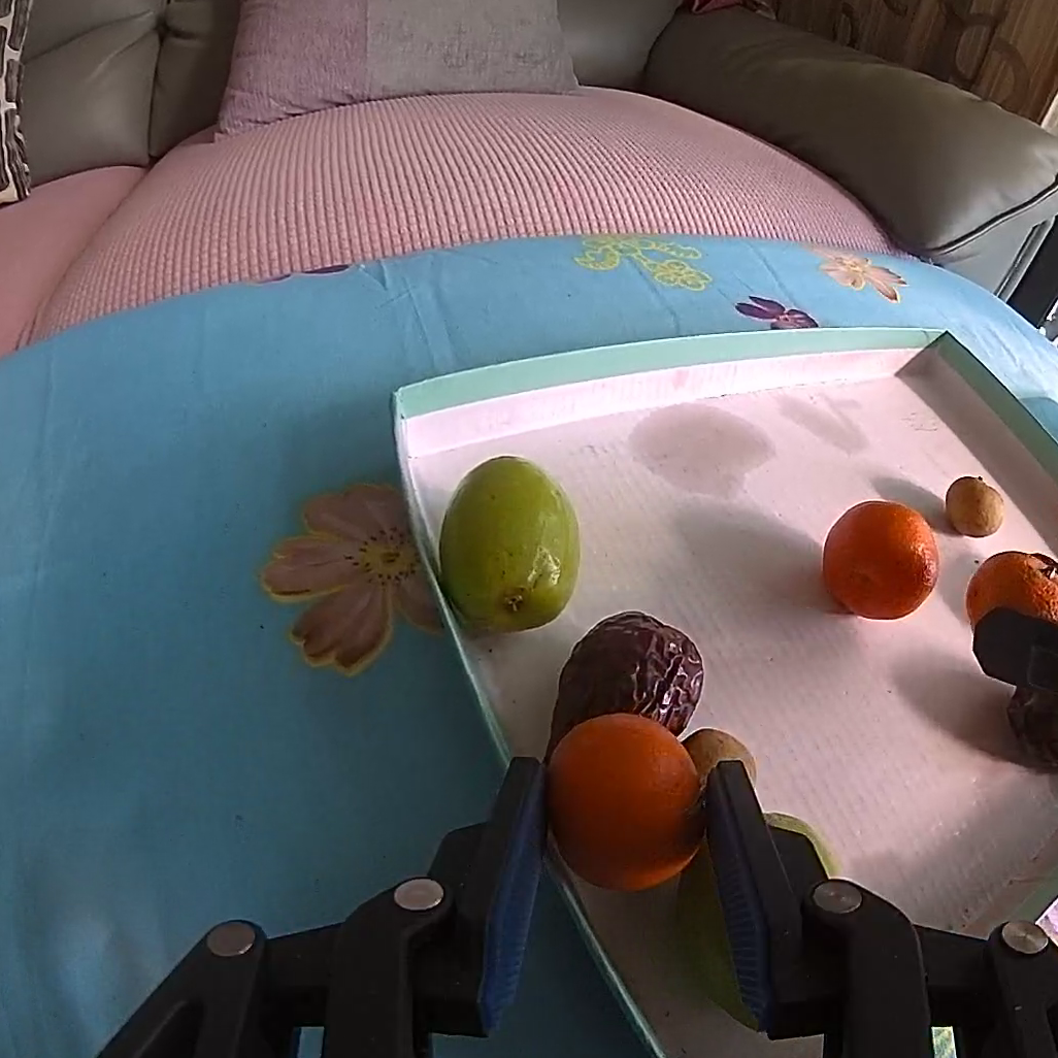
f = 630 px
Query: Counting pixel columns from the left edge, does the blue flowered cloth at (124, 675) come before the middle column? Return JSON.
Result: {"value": "yes"}
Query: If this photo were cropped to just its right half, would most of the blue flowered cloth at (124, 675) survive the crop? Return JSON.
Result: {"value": "no"}
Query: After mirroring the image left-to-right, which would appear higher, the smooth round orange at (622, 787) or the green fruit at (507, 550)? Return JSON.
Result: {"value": "the green fruit"}
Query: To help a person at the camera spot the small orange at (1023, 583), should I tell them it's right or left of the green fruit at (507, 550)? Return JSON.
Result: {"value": "right"}
